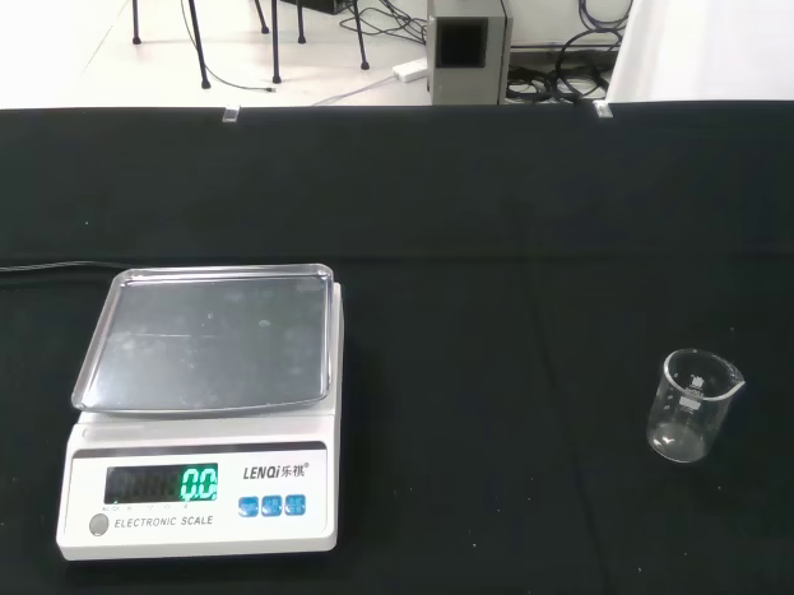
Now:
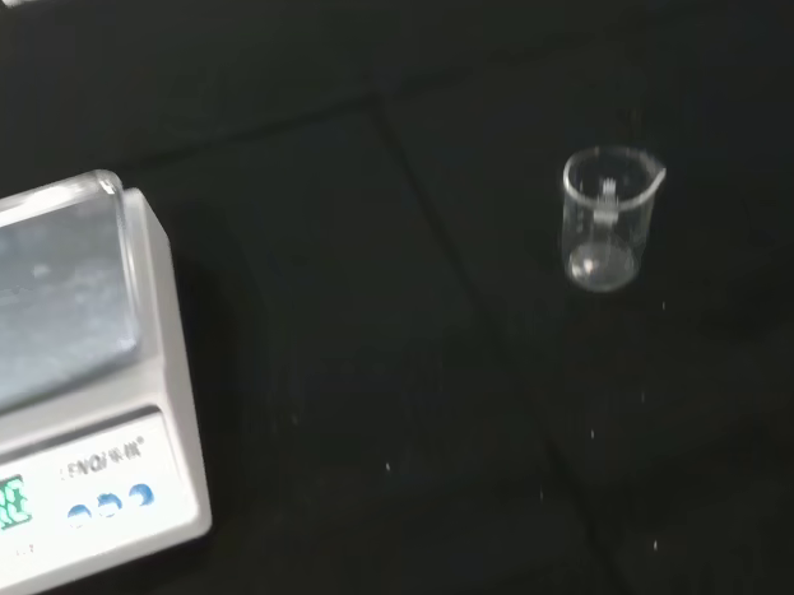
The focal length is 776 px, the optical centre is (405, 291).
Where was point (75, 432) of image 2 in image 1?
[263, 445]
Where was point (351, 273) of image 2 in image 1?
[477, 390]
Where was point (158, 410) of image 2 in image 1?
[324, 448]
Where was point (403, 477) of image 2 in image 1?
[486, 556]
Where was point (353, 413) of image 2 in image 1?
[457, 496]
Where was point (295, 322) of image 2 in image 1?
[426, 415]
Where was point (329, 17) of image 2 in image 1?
[501, 188]
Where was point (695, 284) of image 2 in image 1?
[750, 479]
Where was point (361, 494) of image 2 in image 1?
[451, 559]
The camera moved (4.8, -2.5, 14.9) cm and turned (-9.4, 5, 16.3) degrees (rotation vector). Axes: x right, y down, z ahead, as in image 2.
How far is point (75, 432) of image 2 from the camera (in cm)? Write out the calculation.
Match in image 1: (263, 445)
Lens distortion: small
Corrected for the turn = (263, 445) rotated by (9.4, -5, -16.3) degrees = (228, 362)
Parallax in x = 228 - 75 = 153 px
Pixels from centre = 228 - 405 = -177 px
Depth = (focal length * move right - pixels from centre * move ahead) / parallax = (776 * 4.8 - (-177) * 14.9) / 153 = (3724.8 - (-2637.3)) / 153 = 6362.1 / 153 = 41.6 cm
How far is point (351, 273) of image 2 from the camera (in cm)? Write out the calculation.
Match in image 1: (477, 390)
Lens distortion: small
Corrected for the turn = (477, 390) rotated by (9.4, -5, -16.3) degrees = (416, 249)
Parallax in x = 416 - 351 = 65 px
Pixels from centre = 416 - 405 = 11 px
Depth = (focal length * move right - pixels from centre * move ahead) / parallax = (776 * 4.8 - 11 * 14.9) / 65 = (3724.8 - 163.9) / 65 = 3560.9 / 65 = 54.8 cm
